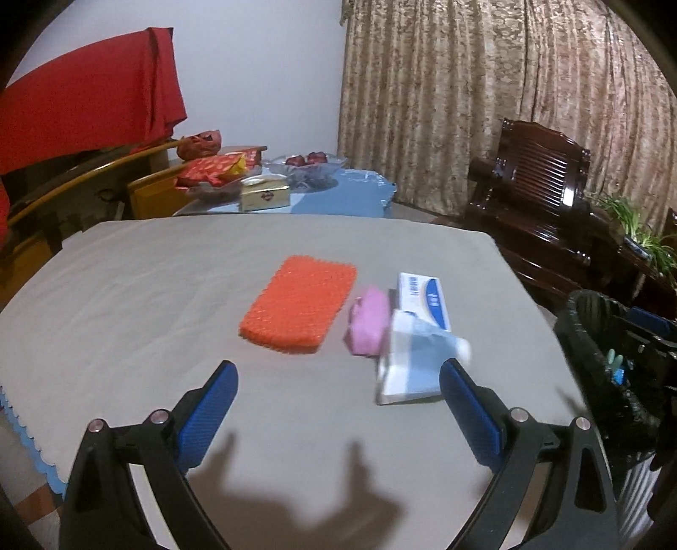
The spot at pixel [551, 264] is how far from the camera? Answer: About 38.6 in
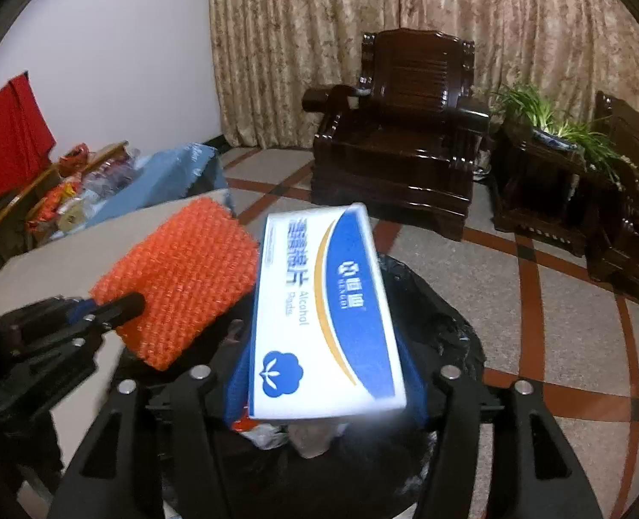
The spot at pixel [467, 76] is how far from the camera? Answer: About 39.9 in
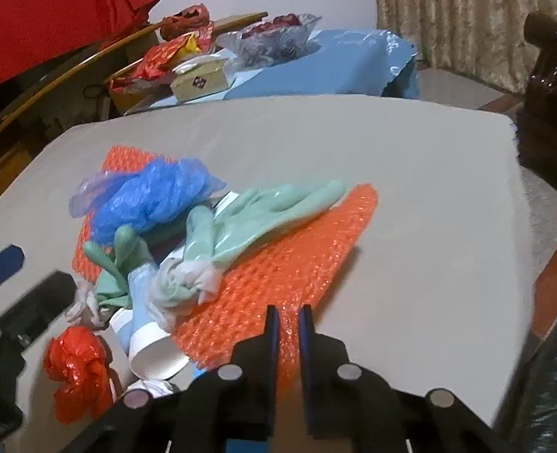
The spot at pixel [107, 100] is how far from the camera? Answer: About 49.3 in
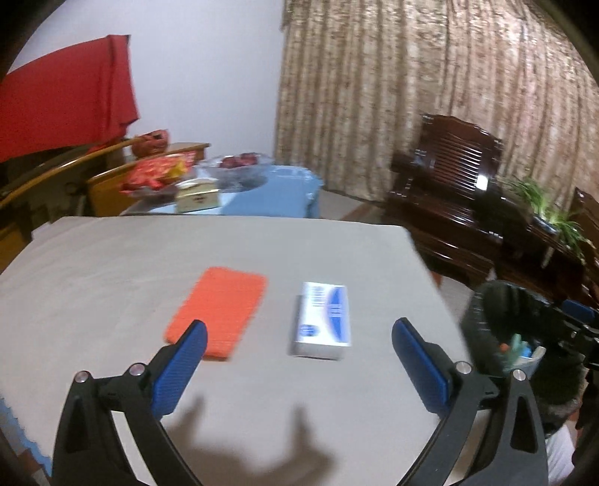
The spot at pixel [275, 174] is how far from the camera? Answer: About 34.9 in
